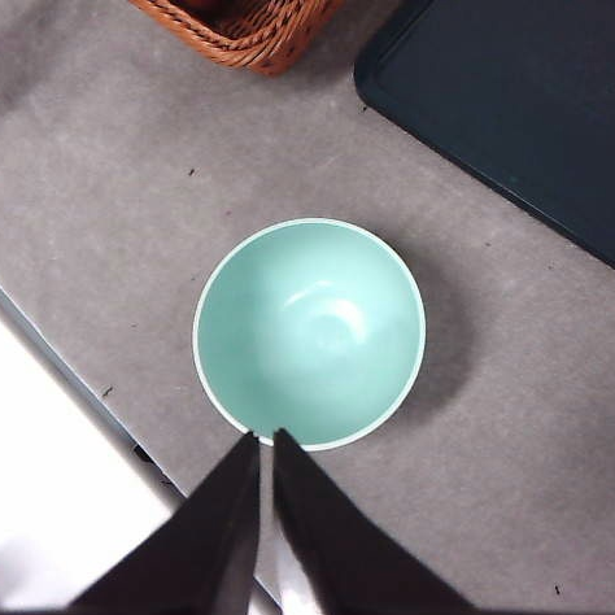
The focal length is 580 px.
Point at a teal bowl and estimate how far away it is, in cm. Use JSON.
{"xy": [310, 334], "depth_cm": 34.5}
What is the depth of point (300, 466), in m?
0.103
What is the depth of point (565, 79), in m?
0.342
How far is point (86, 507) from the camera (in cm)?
36.0
